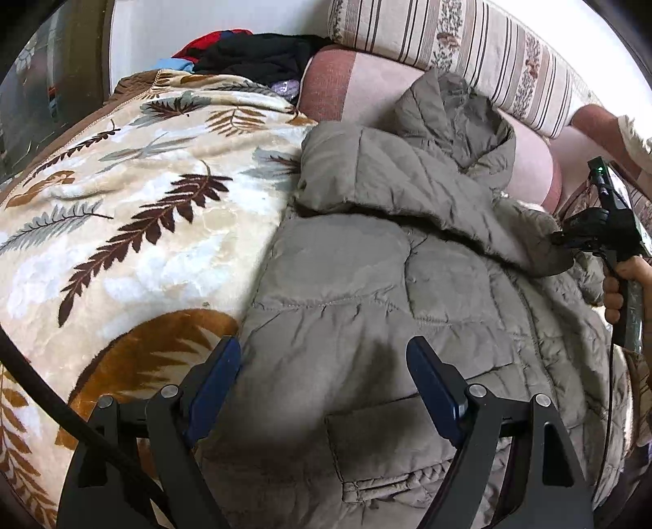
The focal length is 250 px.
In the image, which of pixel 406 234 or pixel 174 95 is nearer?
pixel 406 234

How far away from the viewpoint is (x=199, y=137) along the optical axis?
0.31 metres

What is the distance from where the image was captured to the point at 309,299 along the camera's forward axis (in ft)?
0.47

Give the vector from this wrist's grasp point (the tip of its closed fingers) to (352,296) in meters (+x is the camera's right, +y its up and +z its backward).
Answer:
(0.017, 0.020, -0.021)

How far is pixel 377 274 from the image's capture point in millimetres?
169

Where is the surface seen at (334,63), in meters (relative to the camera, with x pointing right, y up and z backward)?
(0.022, 0.462, -0.412)

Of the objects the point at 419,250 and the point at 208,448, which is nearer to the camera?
the point at 208,448

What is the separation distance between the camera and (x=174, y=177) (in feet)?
0.72

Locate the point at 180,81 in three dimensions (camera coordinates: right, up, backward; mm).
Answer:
(-355, 470, -406)

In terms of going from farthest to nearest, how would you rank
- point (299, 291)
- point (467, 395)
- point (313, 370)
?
point (299, 291), point (313, 370), point (467, 395)

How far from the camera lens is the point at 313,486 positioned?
83 mm

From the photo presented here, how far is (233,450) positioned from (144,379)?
0.07 meters

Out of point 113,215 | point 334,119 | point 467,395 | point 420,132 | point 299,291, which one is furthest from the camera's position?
point 334,119

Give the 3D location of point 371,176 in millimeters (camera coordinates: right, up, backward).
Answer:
(40, 82, -201)

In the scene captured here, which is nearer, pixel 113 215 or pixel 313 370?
pixel 313 370

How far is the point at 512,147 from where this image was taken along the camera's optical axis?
14.48 inches

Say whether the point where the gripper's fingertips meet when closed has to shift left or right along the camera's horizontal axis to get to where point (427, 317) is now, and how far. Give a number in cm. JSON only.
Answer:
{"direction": "right", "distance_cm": 6.8}

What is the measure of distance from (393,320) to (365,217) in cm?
9.7

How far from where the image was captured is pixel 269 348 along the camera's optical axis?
12.0 centimetres

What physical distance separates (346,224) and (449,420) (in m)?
0.16

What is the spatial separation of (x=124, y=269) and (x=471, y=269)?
0.30 metres

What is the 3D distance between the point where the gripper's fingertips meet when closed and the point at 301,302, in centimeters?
2.5

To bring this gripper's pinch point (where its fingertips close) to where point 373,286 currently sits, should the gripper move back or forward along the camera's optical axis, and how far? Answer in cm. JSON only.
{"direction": "forward", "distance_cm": 3.1}

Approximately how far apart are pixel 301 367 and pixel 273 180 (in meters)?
0.22

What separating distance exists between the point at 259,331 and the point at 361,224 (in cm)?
12.1

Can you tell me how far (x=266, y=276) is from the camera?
156 mm

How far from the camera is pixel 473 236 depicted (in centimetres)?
20.5
